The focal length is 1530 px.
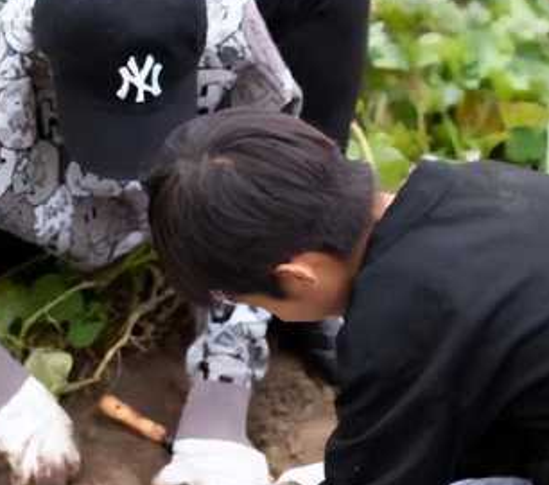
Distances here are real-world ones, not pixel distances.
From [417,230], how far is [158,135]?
0.32m

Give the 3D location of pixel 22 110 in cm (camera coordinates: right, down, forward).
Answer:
(-27, -14, 161)

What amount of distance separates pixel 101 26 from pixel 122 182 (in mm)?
236

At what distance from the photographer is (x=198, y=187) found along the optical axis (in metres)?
1.28

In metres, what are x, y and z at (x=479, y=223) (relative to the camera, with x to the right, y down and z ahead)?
(0.17, -0.02, 1.30)

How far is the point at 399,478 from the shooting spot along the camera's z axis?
1336 millimetres

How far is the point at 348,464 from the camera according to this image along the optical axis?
136 centimetres

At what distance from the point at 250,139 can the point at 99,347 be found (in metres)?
0.71

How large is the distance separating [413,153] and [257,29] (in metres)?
0.49

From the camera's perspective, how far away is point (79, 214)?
1.78 metres

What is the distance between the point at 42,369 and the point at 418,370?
2.20ft

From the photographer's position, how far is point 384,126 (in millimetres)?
2230

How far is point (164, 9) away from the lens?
1447 mm

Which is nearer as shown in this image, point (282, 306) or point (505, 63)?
point (282, 306)

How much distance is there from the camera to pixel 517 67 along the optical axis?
2319mm

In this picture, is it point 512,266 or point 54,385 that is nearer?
point 512,266

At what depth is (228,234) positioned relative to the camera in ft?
4.20

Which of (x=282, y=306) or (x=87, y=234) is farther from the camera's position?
(x=87, y=234)

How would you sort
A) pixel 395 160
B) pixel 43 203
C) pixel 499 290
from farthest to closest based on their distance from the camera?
pixel 395 160 → pixel 43 203 → pixel 499 290

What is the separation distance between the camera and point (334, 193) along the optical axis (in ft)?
4.28

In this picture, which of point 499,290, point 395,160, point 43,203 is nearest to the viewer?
point 499,290

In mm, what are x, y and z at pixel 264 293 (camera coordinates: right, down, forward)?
(-9, 45, 1336)
